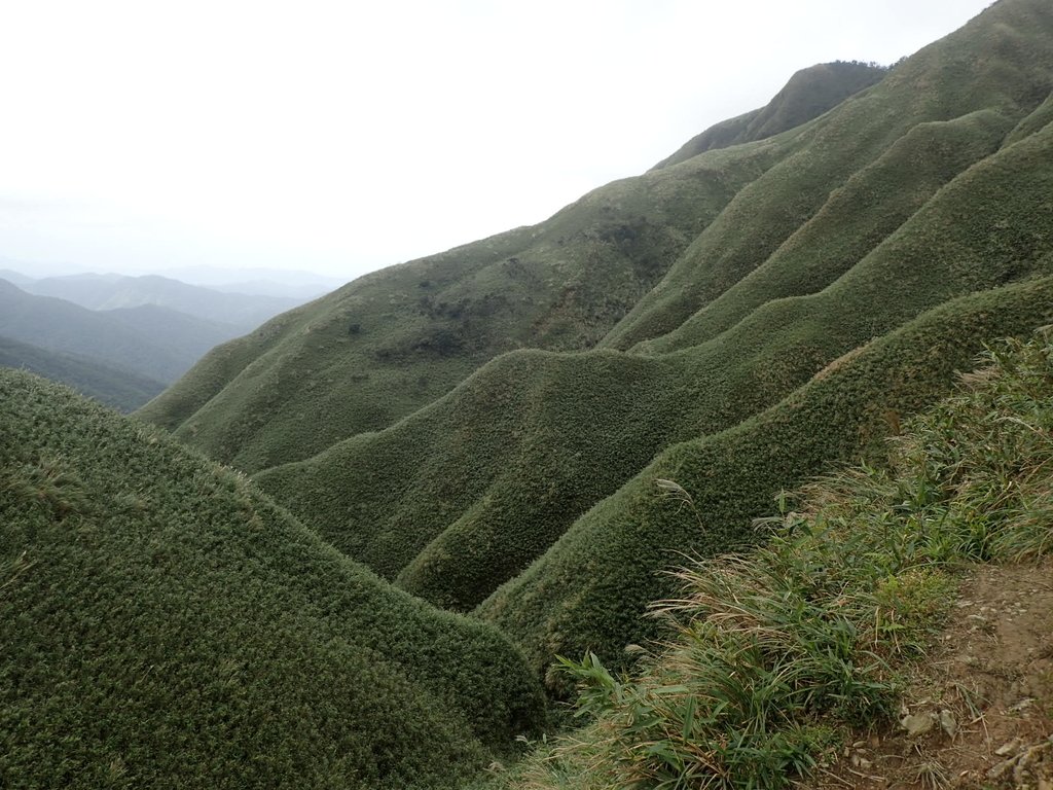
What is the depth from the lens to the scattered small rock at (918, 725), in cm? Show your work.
Edge pixels: (901, 727), (936, 720)
True size across the line of sight ~ 31.9 cm
Apparent size = sqrt((936 - 901)**2 + (727 - 720)**2) = 36 px
Focal length ~ 520 px
Depth = focal length * true size / apparent size = 520 * 31.9 / 36 = 460.8 cm
